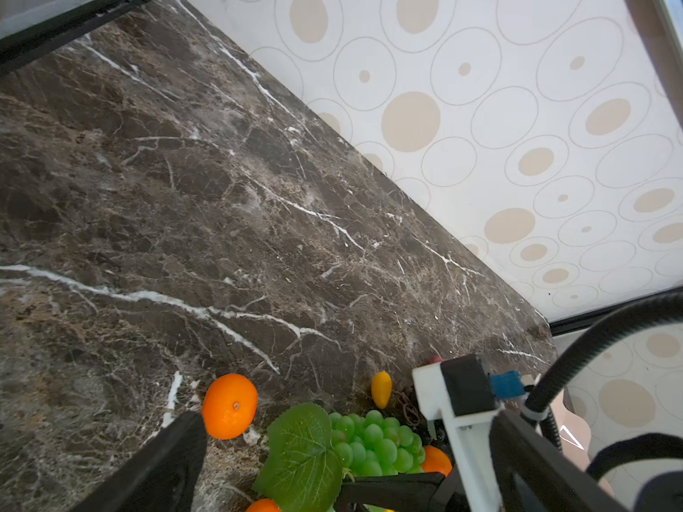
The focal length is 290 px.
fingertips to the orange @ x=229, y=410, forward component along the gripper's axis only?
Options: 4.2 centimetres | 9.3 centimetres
9.3 centimetres
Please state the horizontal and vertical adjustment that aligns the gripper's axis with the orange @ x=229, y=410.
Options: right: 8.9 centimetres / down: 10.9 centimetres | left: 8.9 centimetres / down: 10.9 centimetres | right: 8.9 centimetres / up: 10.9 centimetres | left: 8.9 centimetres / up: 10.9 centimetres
left: 8.9 centimetres / down: 10.9 centimetres
